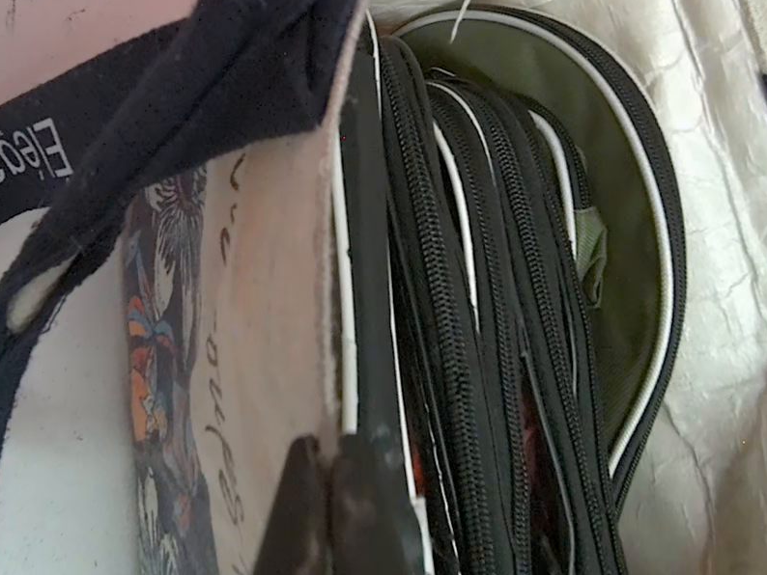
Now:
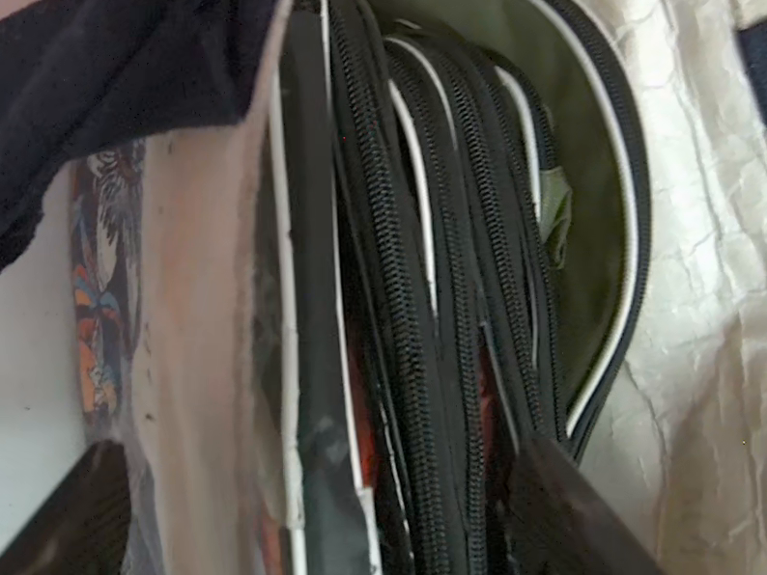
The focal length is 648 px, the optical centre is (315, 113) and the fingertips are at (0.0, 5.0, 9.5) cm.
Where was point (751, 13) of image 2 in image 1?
out of view
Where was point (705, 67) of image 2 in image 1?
[733, 110]
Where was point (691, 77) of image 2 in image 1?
[719, 121]
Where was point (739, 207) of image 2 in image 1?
out of view
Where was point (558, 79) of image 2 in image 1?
[590, 122]
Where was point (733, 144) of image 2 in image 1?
[764, 185]
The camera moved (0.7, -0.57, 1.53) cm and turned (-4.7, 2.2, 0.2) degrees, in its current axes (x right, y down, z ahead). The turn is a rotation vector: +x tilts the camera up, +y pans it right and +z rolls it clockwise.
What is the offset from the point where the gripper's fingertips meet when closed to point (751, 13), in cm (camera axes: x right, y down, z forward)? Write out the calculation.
Match in image 1: out of view, so can't triangulate
Depth by eye ≈ 20.9 cm
Right of the camera = (x − centre x) × depth ÷ focal length = (751 − 315) × 20.9 ÷ 648 = 14.1 cm
Down from the camera = (y − centre y) × depth ÷ focal length = (13 − 113) × 20.9 ÷ 648 = -3.2 cm
From the fingertips = (right, down, depth) − fingertips = (14.1, -3.2, 20.9) − (0.0, 5.0, 9.5) = (14.1, -8.2, 11.4) cm
Between the fingers? no
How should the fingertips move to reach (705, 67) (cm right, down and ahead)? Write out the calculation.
Match in image 1: (733, 110)
Lens distortion: small, but non-square pixels can throw off triangulation
Depth by eye ≈ 21.6 cm
Right of the camera = (x − centre x) × depth ÷ focal length = (705 − 315) × 21.6 ÷ 648 = 13.0 cm
Down from the camera = (y − centre y) × depth ÷ focal length = (67 − 113) × 21.6 ÷ 648 = -1.5 cm
From the fingertips = (right, down, depth) − fingertips = (13.0, -1.5, 21.6) − (0.0, 5.0, 9.5) = (13.0, -6.5, 12.1) cm
Between the fingers? no
